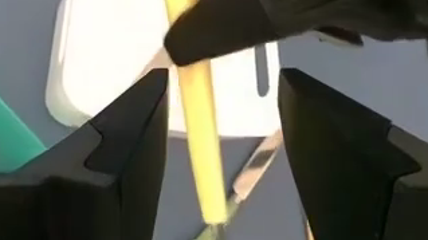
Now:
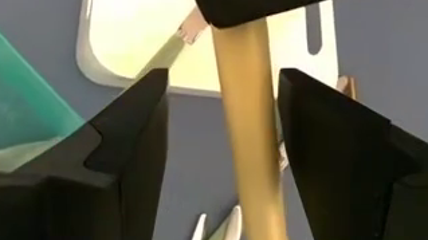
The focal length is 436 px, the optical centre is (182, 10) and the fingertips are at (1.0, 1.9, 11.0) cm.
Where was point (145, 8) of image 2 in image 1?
[112, 55]
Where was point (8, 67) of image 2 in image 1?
out of view
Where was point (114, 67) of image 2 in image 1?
[84, 108]
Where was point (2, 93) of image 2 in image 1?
out of view
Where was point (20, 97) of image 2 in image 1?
out of view
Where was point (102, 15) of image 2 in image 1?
[75, 60]
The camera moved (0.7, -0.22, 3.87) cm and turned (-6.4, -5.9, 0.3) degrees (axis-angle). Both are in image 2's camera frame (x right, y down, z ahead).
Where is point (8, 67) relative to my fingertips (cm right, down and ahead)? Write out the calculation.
In image 1: out of view, so can't triangulate
Depth by eye ~ 27.7 cm
Right of the camera = (x - centre x) * depth / focal length = (8 - 182) * 27.7 / 436 = -11.1 cm
Down from the camera = (y - centre y) * depth / focal length = (67 - 10) * 27.7 / 436 = 3.6 cm
Offset = (right, down, depth) - fingertips = (-11.1, 3.6, 27.7) - (1.0, 1.9, 11.0) = (-12.1, 1.7, 16.7) cm
Between the fingers? no
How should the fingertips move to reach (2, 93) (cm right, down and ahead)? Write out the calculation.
In image 1: out of view, so can't triangulate
Depth by eye ~ 30.0 cm
Right of the camera = (x - centre x) * depth / focal length = (2 - 182) * 30.0 / 436 = -12.4 cm
Down from the camera = (y - centre y) * depth / focal length = (93 - 10) * 30.0 / 436 = 5.7 cm
Offset = (right, down, depth) - fingertips = (-12.4, 5.7, 30.0) - (1.0, 1.9, 11.0) = (-13.4, 3.8, 19.0) cm
Between the fingers? no
